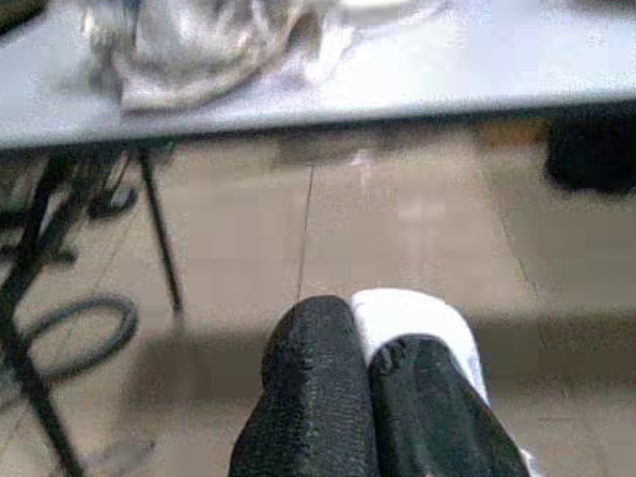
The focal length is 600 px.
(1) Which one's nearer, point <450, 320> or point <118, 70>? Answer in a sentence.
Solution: That would be point <450, 320>.
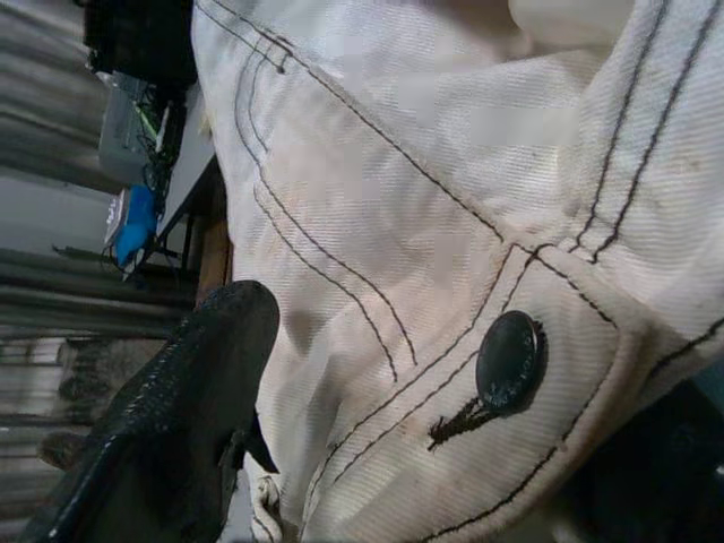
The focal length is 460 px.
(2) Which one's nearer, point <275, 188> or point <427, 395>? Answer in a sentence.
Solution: That would be point <427, 395>.
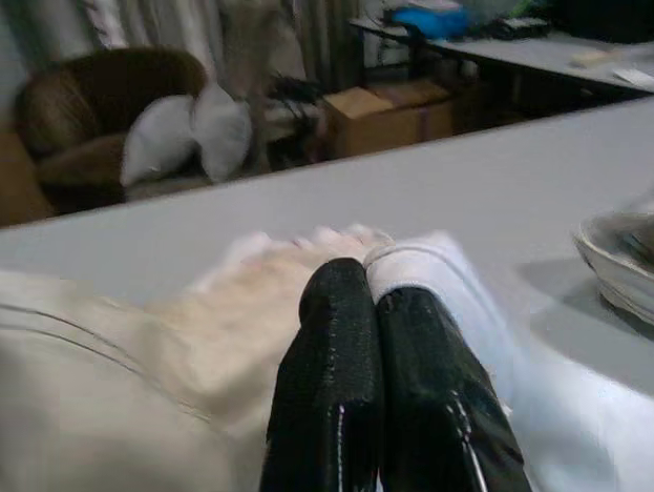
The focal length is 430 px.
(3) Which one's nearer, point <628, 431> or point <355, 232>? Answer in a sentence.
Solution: That would be point <628, 431>.
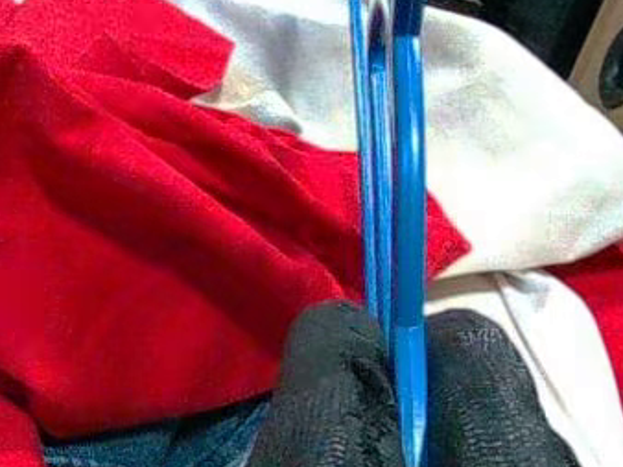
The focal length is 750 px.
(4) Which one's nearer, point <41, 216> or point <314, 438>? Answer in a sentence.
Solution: That would be point <314, 438>.
